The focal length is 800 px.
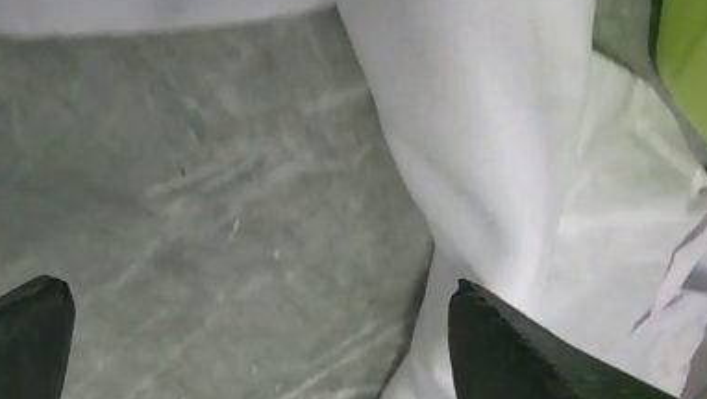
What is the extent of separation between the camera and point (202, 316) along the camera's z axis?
27.3cm

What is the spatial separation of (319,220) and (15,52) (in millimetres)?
130

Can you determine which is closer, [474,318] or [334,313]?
[474,318]

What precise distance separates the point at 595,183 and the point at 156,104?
9.40 inches

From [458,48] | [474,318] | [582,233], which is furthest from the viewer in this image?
[582,233]

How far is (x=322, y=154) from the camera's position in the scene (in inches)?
10.36

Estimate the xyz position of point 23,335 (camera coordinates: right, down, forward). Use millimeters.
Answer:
(-51, 21, 119)

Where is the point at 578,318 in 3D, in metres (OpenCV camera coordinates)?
(0.126, 0.068, 0.463)

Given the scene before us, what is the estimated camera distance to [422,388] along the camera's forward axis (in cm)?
37.4

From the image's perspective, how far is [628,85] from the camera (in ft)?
1.129

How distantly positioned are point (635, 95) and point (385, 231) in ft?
0.431

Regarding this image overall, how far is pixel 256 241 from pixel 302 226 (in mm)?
19

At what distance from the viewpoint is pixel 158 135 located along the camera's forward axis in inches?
8.51

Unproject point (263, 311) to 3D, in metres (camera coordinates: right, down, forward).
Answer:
(-0.034, 0.041, 0.293)

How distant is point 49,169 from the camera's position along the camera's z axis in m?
0.200

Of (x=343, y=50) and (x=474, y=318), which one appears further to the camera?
(x=343, y=50)

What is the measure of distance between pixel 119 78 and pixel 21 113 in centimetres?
2.6

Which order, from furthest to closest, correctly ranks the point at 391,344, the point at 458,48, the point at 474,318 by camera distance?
1. the point at 391,344
2. the point at 458,48
3. the point at 474,318

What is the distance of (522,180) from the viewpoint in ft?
0.884

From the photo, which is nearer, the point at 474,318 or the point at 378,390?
the point at 474,318

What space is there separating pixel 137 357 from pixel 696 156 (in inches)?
13.13

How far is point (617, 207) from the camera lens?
0.405 meters

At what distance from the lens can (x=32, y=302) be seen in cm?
12.5
